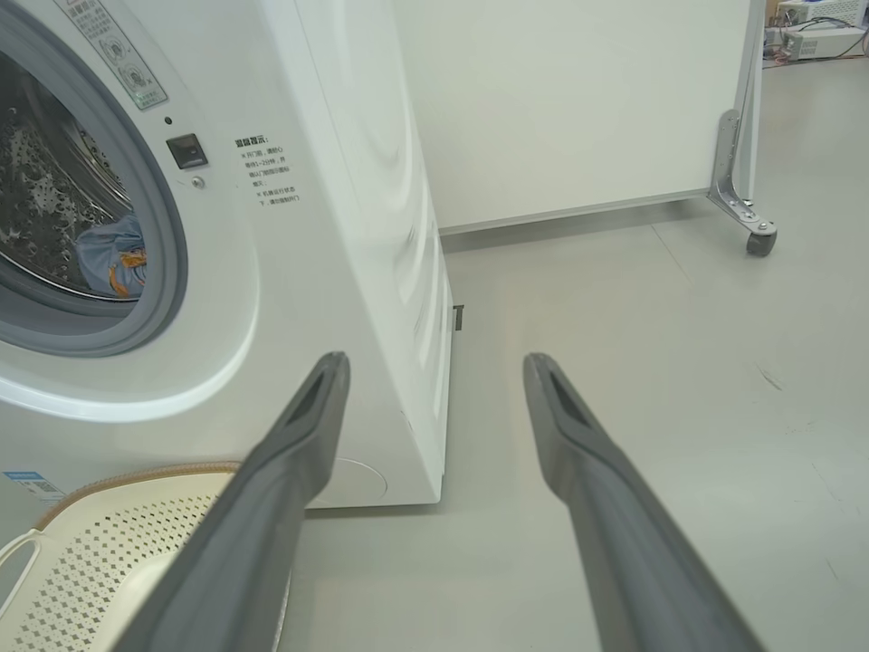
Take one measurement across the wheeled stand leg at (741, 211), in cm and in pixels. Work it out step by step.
Physical size ≈ 25.5 cm
Edges: (717, 135), (755, 255)
Size in pixels = √((755 − 717)² + (255 − 135)²) = 126 px
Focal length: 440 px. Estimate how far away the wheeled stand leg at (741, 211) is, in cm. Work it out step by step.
Distance = focal length × physical size ÷ size in pixels = 440 × 25.5 ÷ 126 = 89.0 cm
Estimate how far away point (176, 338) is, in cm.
42.7
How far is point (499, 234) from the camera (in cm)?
116.4
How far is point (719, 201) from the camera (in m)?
0.933
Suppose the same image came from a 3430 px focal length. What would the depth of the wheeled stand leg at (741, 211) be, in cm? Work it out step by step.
Distance = focal length × physical size ÷ size in pixels = 3430 × 25.5 ÷ 126 = 694.2 cm
